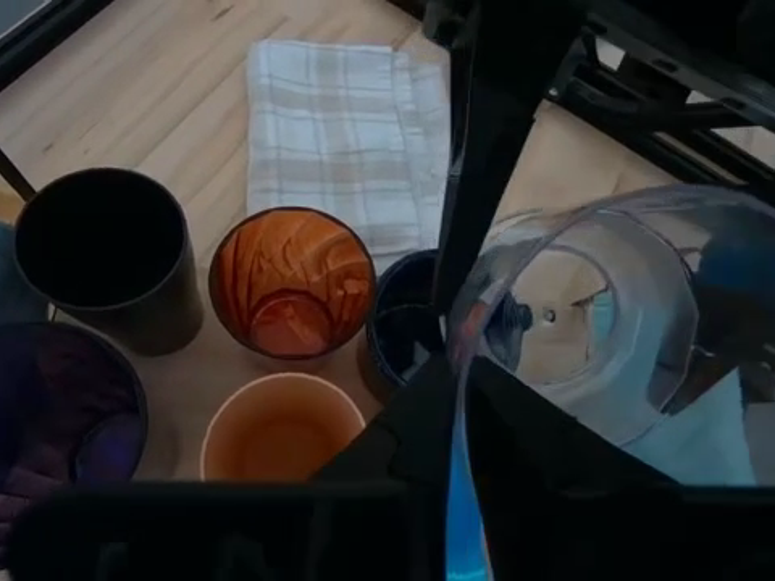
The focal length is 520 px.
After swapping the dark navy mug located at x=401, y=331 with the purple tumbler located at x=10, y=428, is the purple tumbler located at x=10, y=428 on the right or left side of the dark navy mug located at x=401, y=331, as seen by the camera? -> right
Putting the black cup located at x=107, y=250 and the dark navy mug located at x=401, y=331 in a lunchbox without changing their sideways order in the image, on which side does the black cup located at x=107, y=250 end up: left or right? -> left
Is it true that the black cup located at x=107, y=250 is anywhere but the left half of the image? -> no
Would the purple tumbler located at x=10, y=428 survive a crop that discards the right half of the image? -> yes
